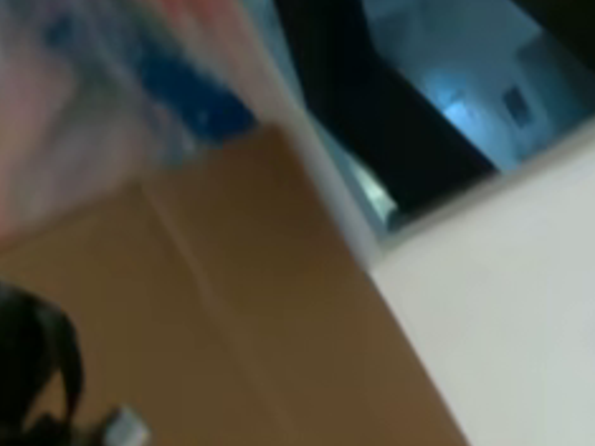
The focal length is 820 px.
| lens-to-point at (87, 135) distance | 1104 mm. |
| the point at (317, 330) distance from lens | 1163 mm. |
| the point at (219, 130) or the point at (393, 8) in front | The point at (393, 8). |
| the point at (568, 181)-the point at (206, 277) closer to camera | The point at (568, 181). |
